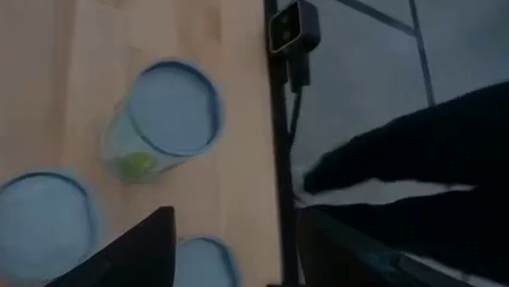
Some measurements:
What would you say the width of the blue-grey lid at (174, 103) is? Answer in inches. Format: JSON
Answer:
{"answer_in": 2.4}
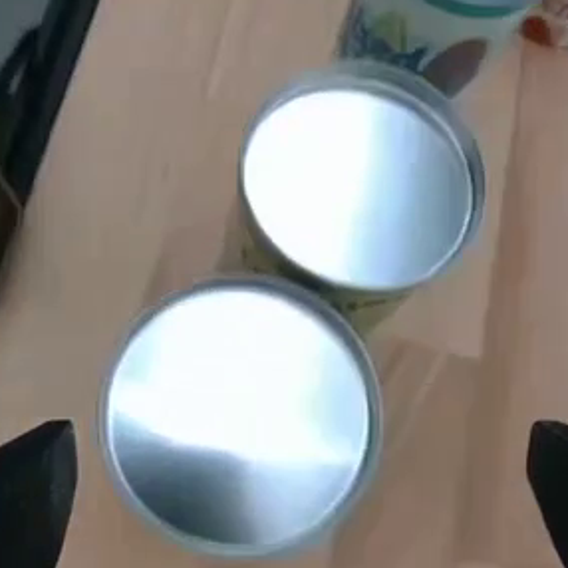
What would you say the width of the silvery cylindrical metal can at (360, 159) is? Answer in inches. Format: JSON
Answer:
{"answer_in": 2.5}
